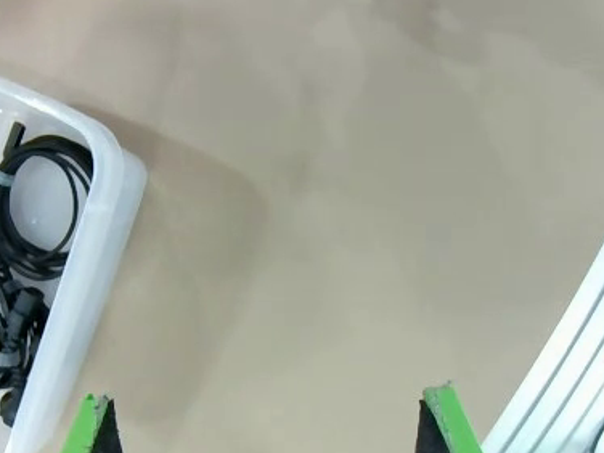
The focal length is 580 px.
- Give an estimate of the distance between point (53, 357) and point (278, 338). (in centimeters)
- 17.9 centimeters
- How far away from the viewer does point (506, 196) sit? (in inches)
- 17.1 inches
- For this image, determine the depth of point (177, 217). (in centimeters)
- 47.6 centimeters
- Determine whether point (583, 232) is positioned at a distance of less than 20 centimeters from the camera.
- no
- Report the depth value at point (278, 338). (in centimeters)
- 46.6 centimeters
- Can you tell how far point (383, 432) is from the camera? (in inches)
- 17.9 inches
